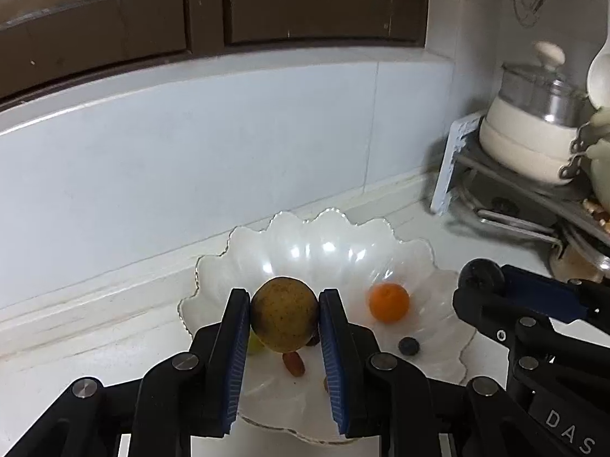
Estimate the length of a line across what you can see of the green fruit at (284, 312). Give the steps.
True size ≈ 2.8 cm
Edges: (284, 276), (284, 352)
Size in pixels = 352 - 276 = 76 px
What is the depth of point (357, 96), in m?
0.398
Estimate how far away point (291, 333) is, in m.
0.112
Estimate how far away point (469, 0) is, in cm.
40.5
